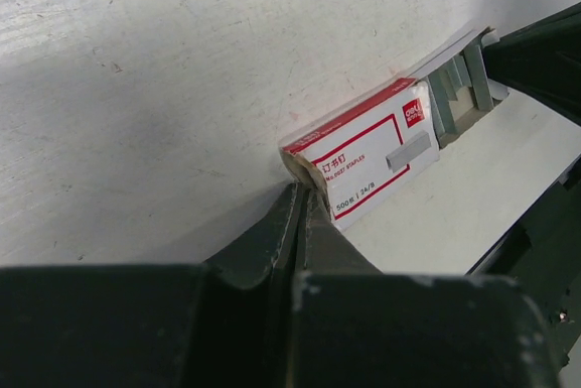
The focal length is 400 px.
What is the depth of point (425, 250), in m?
0.202
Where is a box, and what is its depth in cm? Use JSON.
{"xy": [369, 146], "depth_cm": 15.6}
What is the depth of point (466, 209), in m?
0.217
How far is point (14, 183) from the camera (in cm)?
10.3
